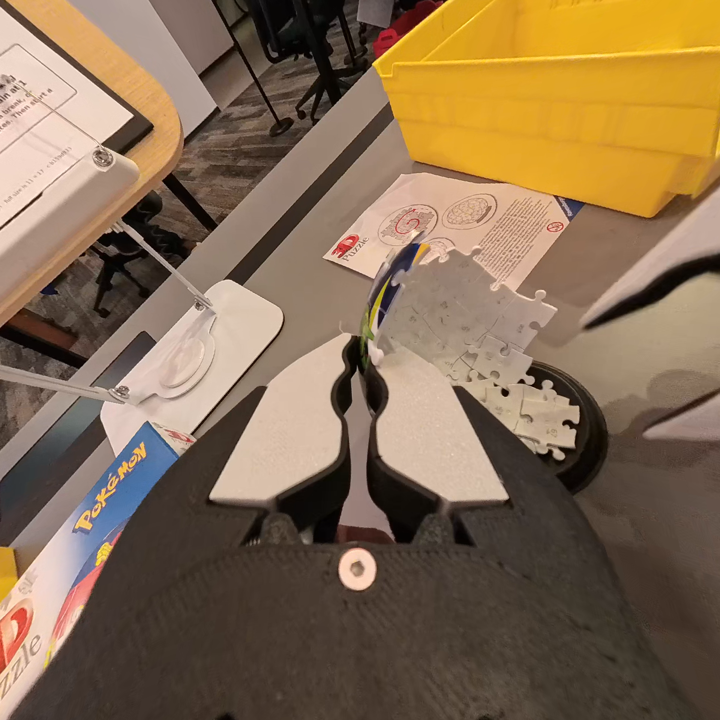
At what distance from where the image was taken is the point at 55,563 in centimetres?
21.5

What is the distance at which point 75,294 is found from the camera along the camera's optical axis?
2.615m

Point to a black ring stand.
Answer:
[584,409]

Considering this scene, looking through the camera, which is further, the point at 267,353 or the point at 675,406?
the point at 267,353

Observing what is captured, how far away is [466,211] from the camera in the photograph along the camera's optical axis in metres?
0.298

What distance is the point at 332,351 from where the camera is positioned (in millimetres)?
111

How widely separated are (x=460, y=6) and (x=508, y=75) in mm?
196

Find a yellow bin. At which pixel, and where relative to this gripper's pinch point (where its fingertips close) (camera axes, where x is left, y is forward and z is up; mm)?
(545,117), offset (-135, 77, 166)

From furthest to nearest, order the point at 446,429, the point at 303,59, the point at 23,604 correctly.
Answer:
the point at 303,59, the point at 23,604, the point at 446,429

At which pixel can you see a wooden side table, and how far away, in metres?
(156, 97), 0.227 metres

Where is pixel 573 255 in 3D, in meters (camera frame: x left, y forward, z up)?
(-0.165, 0.233, 0.081)

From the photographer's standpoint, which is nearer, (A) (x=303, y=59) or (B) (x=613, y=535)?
(B) (x=613, y=535)

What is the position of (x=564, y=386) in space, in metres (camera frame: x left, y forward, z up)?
(-0.123, 0.182, -0.016)

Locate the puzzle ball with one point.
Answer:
(448, 311)

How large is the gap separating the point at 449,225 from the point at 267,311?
0.692ft

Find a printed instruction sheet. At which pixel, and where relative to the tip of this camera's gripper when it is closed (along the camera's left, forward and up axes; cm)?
(506, 233), offset (-13.0, 12.5, 10.1)

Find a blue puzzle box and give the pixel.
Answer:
[109, 487]

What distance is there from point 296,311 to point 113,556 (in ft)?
0.943

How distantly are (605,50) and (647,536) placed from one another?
0.457 metres

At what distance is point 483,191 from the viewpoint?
303 mm

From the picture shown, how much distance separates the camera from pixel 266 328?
0.326 m

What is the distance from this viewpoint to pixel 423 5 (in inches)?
80.07

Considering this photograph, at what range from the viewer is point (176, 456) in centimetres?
22.1
